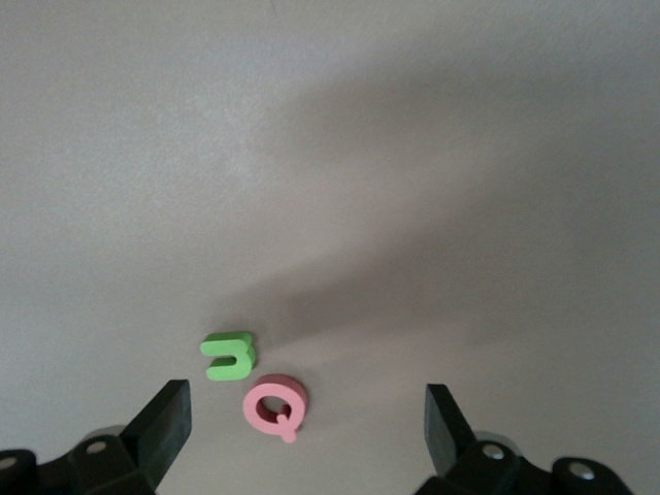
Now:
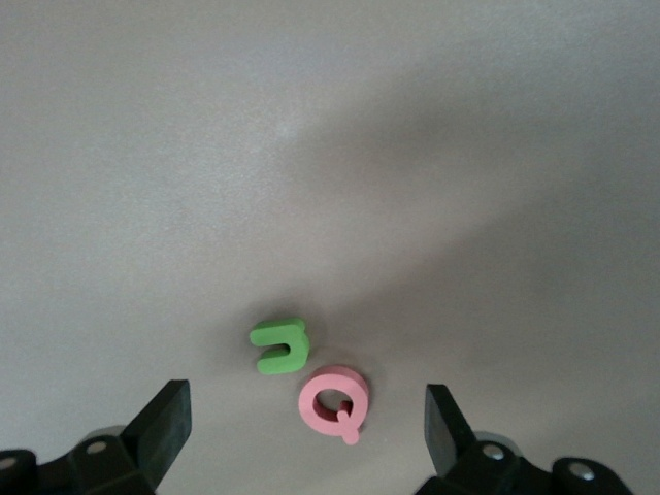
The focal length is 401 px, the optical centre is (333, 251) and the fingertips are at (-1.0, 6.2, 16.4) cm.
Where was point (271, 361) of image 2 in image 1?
[219, 370]
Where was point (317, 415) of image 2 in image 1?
[259, 416]
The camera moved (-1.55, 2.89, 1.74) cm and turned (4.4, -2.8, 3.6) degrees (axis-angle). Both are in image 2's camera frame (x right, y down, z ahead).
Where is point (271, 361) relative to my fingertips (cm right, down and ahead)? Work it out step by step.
Same point in image 1: (219, 370)
Lens distortion: small
Without the rotation = (219, 370) rotated by (-4.4, 2.8, -3.6) degrees = (246, 409)
Disparity in y = 409 − 361 = 48 px
Pixels from centre = 409 − 251 = 158 px
Depth = (focal length × move down − pixels from centre × move ahead) ÷ disparity = (401 × 2.89 − 158 × 1.74) ÷ 48 = (1158.89 − 274.92) ÷ 48 = 883.97 ÷ 48 = 18.4 cm
Right of the camera = (x − centre x) × depth ÷ focal length = (271 − 333) × 18.4 ÷ 401 = -2.8 cm
Down from the camera = (y − centre y) × depth ÷ focal length = (361 − 251) × 18.4 ÷ 401 = 5.0 cm
Offset = (right, down, depth) − fingertips = (-2.8, 5.0, 18.4) − (-1.0, 6.2, 16.4) = (-1.8, -1.2, 2.0) cm
If I closed now, would that point be between the fingertips? no
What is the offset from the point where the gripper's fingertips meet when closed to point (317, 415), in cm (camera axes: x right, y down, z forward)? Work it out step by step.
Same point in image 1: (259, 416)
Lens distortion: small
Without the rotation = (259, 416) rotated by (-4.4, 2.8, -3.6) degrees = (289, 456)
Disparity in y = 456 − 415 = 41 px
Pixels from centre = 456 − 251 = 205 px
Depth = (focal length × move down − pixels from centre × move ahead) ÷ disparity = (401 × 2.89 − 205 × 1.74) ÷ 41 = (1158.89 − 356.7) ÷ 41 = 802.19 ÷ 41 = 19.6 cm
Right of the camera = (x − centre x) × depth ÷ focal length = (317 − 333) × 19.6 ÷ 401 = -0.8 cm
Down from the camera = (y − centre y) × depth ÷ focal length = (415 − 251) × 19.6 ÷ 401 = 8.0 cm
Offset = (right, down, depth) − fingertips = (-0.8, 8.0, 19.6) − (-1.0, 6.2, 16.4) = (0.2, 1.8, 3.2) cm
If I closed now, would that point be between the fingertips? no
